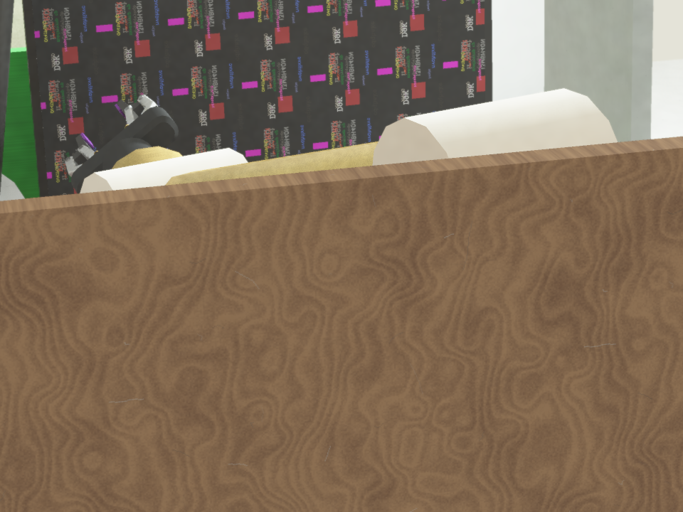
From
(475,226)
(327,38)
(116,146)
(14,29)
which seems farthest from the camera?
(14,29)

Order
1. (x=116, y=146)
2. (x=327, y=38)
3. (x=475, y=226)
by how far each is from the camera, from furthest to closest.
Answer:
1. (x=327, y=38)
2. (x=116, y=146)
3. (x=475, y=226)

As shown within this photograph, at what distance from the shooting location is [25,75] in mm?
2125

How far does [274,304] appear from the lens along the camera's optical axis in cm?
93.0

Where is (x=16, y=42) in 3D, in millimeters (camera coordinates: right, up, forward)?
(-533, 351, 3150)

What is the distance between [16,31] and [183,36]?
1210mm

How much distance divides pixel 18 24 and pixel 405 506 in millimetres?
2289

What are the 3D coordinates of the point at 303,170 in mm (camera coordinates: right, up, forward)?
(-25, 56, 1252)

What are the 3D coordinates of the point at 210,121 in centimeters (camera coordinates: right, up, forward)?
(-13.9, 14.2, 203.6)

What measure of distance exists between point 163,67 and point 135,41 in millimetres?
40

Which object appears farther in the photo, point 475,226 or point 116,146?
point 116,146

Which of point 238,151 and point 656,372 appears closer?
point 656,372

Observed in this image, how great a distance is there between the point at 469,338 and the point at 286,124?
3.687 feet

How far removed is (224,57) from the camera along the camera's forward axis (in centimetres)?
201.9

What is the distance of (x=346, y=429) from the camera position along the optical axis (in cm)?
96.0

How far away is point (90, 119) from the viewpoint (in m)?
1.999

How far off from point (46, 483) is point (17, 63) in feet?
4.091

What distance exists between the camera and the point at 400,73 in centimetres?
207.9

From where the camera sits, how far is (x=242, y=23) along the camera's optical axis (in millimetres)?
2013

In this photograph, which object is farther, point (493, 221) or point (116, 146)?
point (116, 146)

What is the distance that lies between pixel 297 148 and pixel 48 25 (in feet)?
0.989

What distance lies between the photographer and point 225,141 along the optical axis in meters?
2.048

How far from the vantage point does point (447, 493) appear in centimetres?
98.4
